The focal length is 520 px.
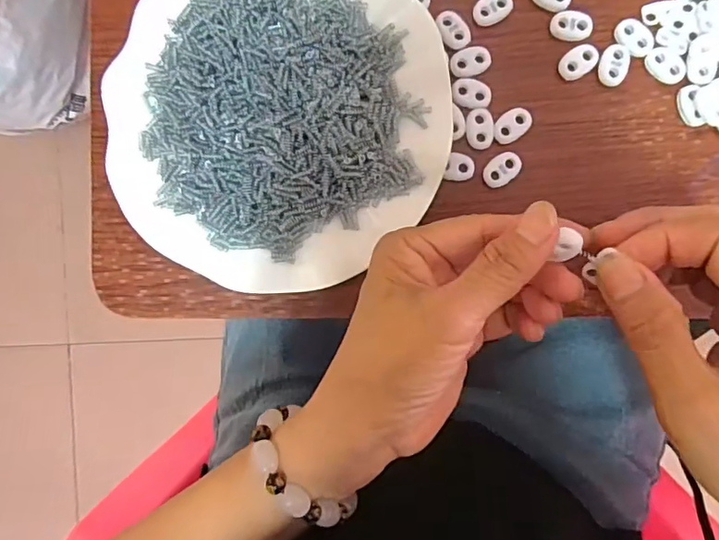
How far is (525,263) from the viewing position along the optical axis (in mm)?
200

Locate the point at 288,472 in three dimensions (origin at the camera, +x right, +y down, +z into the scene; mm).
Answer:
(-28, 81, 218)

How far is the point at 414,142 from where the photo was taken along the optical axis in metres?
0.28

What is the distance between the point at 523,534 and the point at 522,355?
12.7cm

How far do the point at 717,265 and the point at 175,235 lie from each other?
0.840 feet

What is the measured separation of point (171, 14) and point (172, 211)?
108 millimetres

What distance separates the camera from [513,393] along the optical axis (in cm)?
41.9

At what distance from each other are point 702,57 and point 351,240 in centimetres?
21.6

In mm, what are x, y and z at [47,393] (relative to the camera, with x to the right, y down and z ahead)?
(-959, 375, 1681)

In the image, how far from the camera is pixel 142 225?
11.45 inches

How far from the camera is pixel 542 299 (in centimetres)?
22.1

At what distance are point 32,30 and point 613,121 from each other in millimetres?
621

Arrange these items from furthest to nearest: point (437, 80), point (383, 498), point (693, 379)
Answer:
point (383, 498) > point (437, 80) > point (693, 379)

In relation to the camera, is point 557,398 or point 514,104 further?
point 557,398

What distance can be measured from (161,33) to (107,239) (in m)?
0.12

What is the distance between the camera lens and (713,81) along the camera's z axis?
27.3cm

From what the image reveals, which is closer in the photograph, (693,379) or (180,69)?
(693,379)

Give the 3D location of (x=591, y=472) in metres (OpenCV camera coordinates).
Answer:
(0.177, 0.153, 0.405)

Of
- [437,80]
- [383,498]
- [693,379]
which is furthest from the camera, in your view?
[383,498]

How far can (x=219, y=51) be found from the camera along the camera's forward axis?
282 millimetres

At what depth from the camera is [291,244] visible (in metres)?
0.29

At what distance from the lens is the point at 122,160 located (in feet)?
0.95

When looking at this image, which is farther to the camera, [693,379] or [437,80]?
[437,80]
